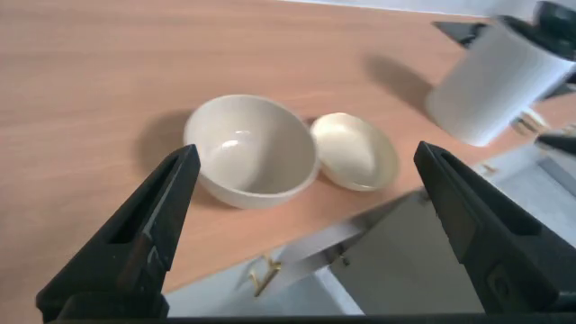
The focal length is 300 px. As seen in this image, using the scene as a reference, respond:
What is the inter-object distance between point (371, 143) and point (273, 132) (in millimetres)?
188

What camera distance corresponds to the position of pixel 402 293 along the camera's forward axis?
2.643 ft

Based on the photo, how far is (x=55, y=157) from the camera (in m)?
0.30

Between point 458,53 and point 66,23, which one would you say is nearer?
point 66,23

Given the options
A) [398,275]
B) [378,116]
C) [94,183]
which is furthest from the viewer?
[398,275]

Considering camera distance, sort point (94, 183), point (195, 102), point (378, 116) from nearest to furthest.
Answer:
point (94, 183)
point (195, 102)
point (378, 116)

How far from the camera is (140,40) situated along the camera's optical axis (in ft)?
1.60

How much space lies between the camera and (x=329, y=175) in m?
0.39

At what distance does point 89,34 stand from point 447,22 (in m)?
1.23

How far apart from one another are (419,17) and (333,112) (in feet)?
2.98

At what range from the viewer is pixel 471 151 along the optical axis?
57.0cm

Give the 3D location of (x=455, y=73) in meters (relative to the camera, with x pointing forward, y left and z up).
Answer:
(0.556, -0.320, 0.175)

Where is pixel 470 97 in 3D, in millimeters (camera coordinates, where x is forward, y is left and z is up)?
(528, -331, 122)

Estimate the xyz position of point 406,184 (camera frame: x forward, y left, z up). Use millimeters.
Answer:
(441, -178, -30)

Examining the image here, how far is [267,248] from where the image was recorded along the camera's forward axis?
12.07 inches

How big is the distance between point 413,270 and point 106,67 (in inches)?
30.93

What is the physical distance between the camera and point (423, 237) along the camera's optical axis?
0.69m

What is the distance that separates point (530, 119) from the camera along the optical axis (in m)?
0.76

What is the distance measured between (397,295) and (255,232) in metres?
0.68

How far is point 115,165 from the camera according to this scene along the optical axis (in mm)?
316

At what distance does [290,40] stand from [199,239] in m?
0.53

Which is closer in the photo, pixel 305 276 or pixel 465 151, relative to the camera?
pixel 465 151

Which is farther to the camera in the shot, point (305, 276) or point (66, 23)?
point (305, 276)
